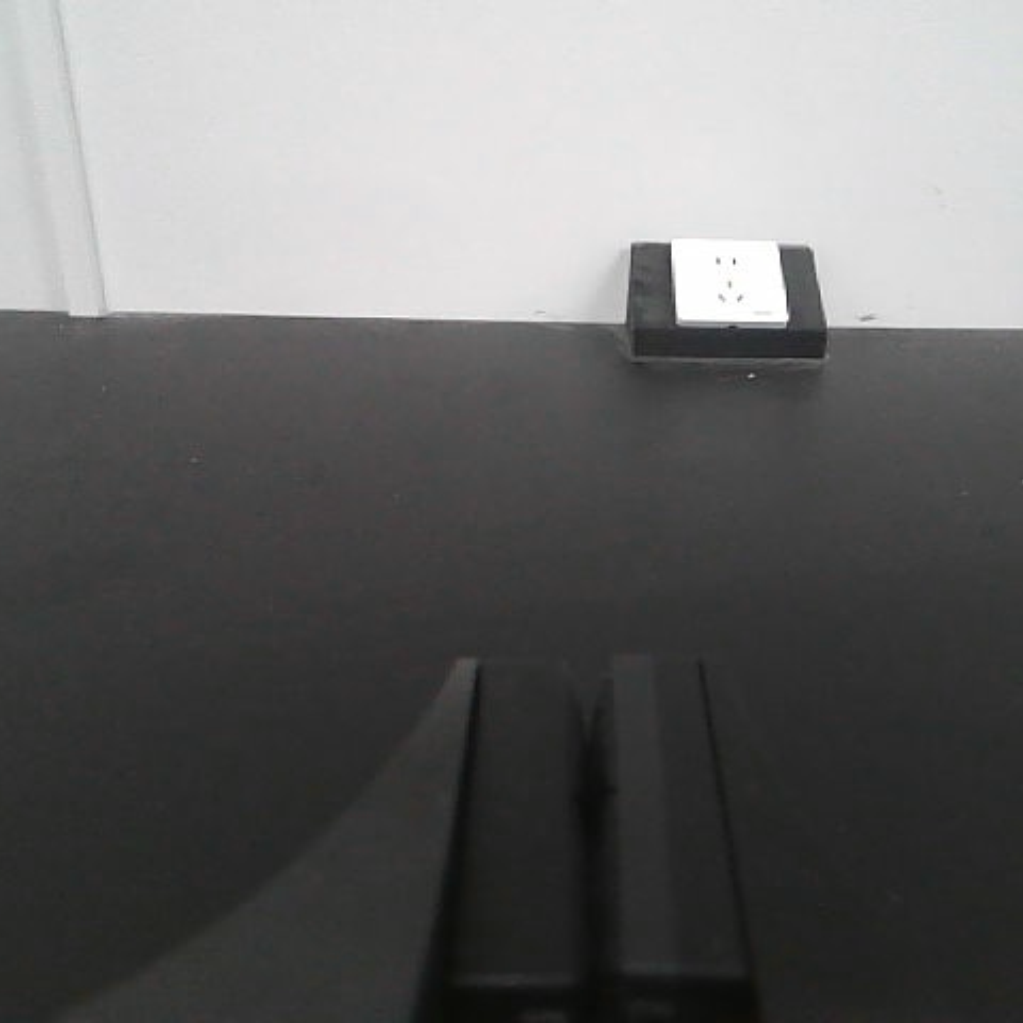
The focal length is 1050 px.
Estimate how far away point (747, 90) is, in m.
0.804
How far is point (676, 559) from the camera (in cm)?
51.3
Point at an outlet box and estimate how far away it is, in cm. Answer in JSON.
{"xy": [729, 282], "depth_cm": 80.4}
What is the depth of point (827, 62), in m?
0.797
